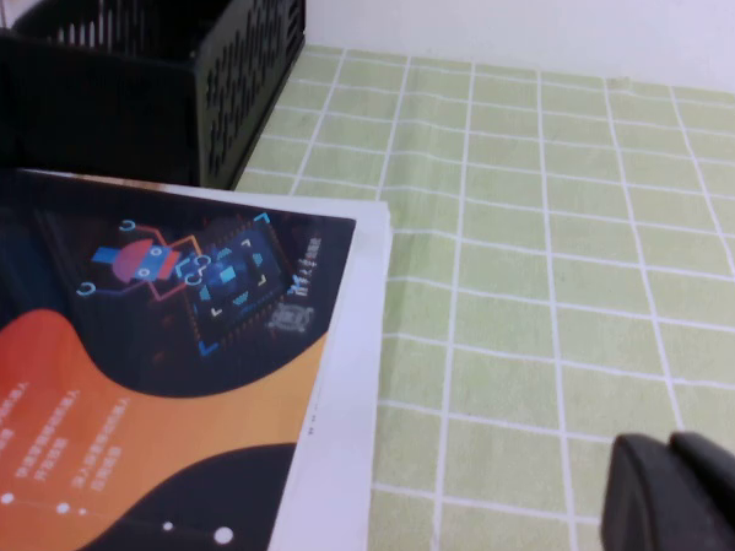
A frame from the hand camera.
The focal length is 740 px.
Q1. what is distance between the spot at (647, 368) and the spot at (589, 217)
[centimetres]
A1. about 10.7 centimetres

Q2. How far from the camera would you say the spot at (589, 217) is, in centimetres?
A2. about 40.8 centimetres

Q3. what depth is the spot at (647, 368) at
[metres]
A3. about 0.329 metres

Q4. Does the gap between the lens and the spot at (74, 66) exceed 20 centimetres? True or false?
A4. true

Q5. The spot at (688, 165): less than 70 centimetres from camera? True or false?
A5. true

